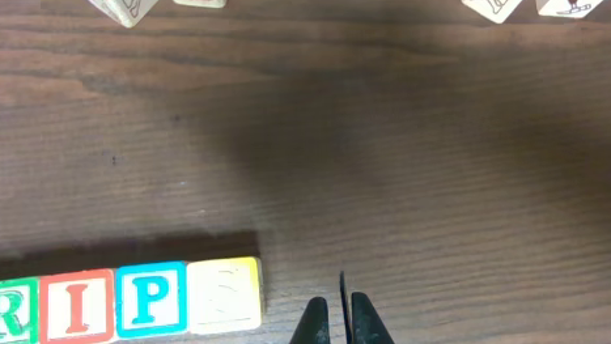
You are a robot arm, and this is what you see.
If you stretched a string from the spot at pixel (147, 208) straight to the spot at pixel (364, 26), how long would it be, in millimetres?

156 millimetres

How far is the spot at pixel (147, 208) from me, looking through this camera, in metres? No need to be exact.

0.22 metres

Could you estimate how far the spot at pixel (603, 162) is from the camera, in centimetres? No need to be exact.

23 centimetres

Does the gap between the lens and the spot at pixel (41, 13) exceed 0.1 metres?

yes

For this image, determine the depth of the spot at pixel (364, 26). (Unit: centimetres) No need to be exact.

25 centimetres

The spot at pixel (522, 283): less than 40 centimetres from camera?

yes

